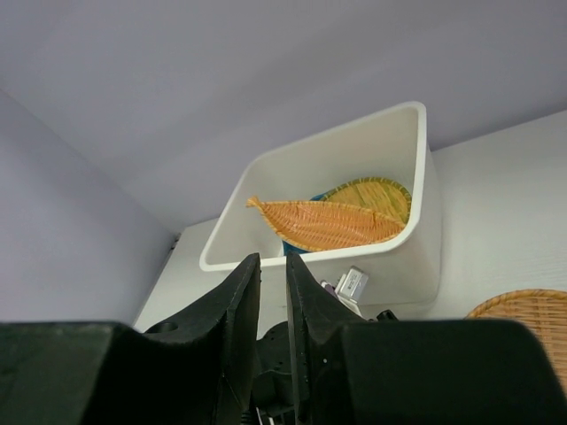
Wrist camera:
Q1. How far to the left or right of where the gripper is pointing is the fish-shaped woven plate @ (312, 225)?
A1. right by 48 millimetres

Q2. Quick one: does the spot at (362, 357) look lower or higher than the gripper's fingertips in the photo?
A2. lower

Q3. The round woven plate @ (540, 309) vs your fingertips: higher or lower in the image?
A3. lower

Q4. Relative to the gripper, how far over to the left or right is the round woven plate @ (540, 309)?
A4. right by 282 millimetres

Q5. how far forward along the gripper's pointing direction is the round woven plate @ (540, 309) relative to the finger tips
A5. approximately 80 millimetres

